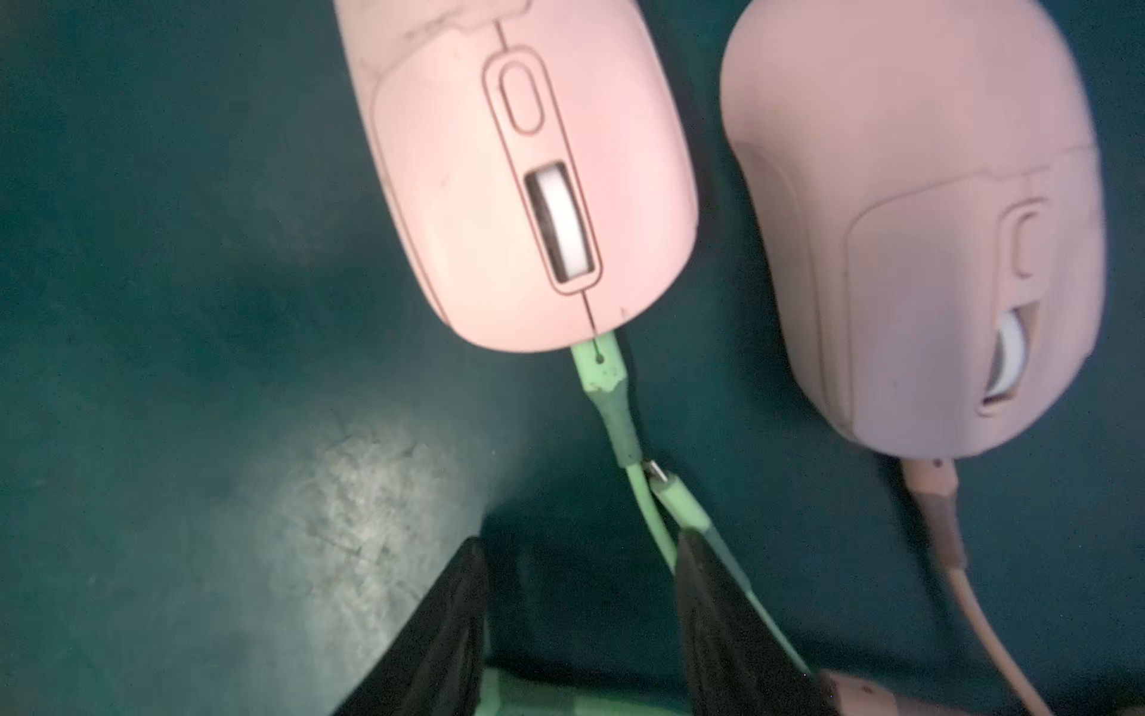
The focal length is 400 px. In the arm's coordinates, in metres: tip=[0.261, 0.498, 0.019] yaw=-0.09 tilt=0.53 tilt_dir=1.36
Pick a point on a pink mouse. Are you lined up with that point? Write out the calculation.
Pink mouse: pixel (526, 135)
Going straight down, the gripper lands at: (574, 554)
Offset right in the picture ≈ -0.012 m
Offset up in the picture ≈ 0.083 m
Picture right, in the arm's axes = (cos(yaw), sin(yaw)) = (cos(-0.09), sin(-0.09)) = (0.996, -0.090)
Picture up, in the arm's axes = (-sin(yaw), cos(yaw)) = (0.090, 0.996)
Move = offset right · picture right + offset up · picture up = -0.012 · (0.996, -0.090) + 0.083 · (0.090, 0.996) = (-0.004, 0.084) m
New position = tip + move = (0.261, 0.498) + (-0.004, 0.084) = (0.257, 0.582) m
Length of the move = √((-0.004)² + 0.084²) = 0.084 m
Lined up (within 0.02 m)? 0.084 ≥ 0.02, so no
